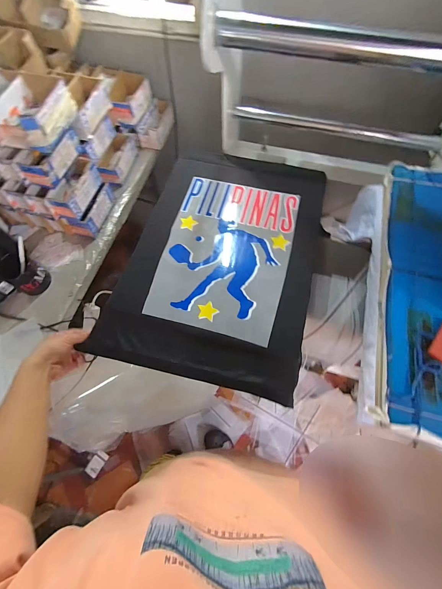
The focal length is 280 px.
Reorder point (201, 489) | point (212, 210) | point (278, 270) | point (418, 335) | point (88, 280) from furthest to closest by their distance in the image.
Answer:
point (88, 280) → point (212, 210) → point (278, 270) → point (418, 335) → point (201, 489)

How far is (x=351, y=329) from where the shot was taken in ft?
2.231

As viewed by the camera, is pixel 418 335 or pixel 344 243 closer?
pixel 418 335

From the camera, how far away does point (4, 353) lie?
0.685 meters

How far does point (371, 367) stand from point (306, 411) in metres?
0.898

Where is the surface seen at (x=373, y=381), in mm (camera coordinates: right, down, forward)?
(290, 163, 550)

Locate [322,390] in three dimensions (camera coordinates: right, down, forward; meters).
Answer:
(0.481, 0.452, 1.371)

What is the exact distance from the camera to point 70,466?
48.74 inches

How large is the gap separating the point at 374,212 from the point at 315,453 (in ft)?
3.515

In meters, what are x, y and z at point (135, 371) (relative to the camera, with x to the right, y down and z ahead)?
(-0.314, 0.282, 1.043)

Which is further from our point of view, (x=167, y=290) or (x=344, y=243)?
(x=344, y=243)

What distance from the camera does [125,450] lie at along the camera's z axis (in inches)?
51.07

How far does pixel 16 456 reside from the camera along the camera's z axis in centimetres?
35.7

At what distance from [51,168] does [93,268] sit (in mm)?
277

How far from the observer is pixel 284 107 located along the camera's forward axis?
83.5 cm

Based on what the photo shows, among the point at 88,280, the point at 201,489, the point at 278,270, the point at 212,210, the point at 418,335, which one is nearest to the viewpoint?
the point at 201,489

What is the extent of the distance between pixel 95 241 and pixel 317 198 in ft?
2.099

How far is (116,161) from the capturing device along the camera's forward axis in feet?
2.860

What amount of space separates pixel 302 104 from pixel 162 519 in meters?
0.978

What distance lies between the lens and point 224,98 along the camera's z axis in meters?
0.694

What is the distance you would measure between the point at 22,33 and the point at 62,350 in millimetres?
815

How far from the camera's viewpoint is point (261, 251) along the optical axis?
2.127 feet
